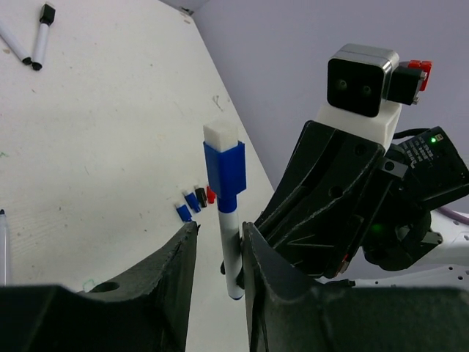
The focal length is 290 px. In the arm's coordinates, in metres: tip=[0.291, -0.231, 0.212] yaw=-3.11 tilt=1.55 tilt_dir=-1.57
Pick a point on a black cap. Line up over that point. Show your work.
Black cap: pixel (46, 17)
Where the gripper would land: (39, 300)
Error right in the picture ≈ -0.129 m, after correcting for the viewing angle (in raw pixels, the point is right of the landing spot)
Error up in the picture ≈ 0.303 m
Picture right, in the arm's axes = (cos(yaw), sin(yaw)) = (cos(-3.11), sin(-3.11)) = (-1.000, -0.032)
Picture up, in the arm's axes = (-sin(yaw), cos(yaw)) = (0.032, -1.000)
Move = error right × picture right + error up × picture up = -0.129 × (-1.000, -0.032) + 0.303 × (0.032, -1.000) = (0.139, -0.299) m
Target = tip + move = (0.291, -0.231) + (0.139, -0.299) = (0.430, -0.530) m
Length of the move = √(0.139² + (-0.299)²) = 0.330 m
Lined up already (within 0.02 m)? 0.330 ≥ 0.02, so no
